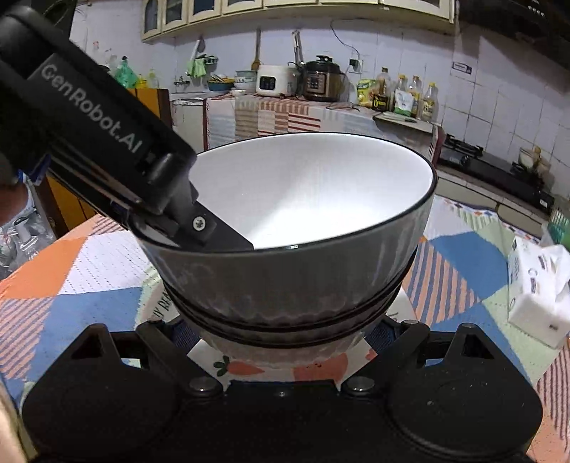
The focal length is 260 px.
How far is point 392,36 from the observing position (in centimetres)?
105.1

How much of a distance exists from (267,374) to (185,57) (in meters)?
2.523

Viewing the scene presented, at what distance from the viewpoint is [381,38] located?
1092 millimetres

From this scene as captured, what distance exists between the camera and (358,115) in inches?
42.16

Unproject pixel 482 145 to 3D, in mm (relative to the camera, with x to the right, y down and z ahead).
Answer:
(1153, -584, 1106)

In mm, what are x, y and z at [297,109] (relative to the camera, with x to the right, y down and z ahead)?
(84, -689, 1204)

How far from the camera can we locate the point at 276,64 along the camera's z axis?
149.9 centimetres

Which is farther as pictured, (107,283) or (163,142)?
(107,283)

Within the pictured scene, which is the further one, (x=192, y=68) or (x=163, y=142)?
(x=192, y=68)

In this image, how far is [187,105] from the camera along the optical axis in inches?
60.21

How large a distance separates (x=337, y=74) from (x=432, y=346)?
157.9cm

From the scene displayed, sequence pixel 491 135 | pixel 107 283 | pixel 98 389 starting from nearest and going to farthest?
pixel 98 389 → pixel 107 283 → pixel 491 135

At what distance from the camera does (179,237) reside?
0.081m

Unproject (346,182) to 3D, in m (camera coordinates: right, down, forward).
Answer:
(0.035, -0.034, 0.136)

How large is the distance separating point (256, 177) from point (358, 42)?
1.629m

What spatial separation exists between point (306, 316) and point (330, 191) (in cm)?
9.3

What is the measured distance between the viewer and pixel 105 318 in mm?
219

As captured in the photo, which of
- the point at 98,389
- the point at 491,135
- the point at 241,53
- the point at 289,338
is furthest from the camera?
the point at 241,53

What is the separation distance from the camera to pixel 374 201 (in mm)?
126

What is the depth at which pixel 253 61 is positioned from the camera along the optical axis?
1557mm

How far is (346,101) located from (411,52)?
1.723 ft

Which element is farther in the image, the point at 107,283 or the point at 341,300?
the point at 107,283

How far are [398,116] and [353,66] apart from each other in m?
0.493
